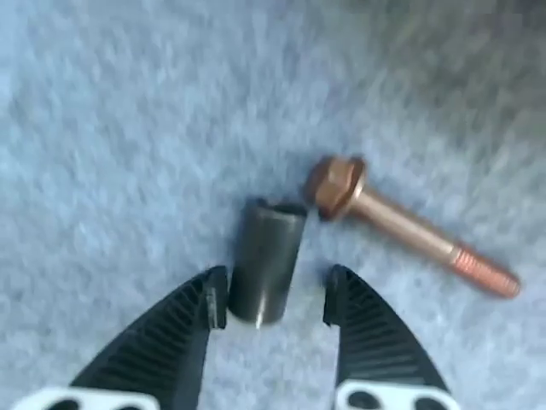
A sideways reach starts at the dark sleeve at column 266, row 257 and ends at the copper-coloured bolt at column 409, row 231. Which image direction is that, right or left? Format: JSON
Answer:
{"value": "right"}
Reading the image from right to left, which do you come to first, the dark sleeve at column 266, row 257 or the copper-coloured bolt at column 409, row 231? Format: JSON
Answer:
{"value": "the copper-coloured bolt"}
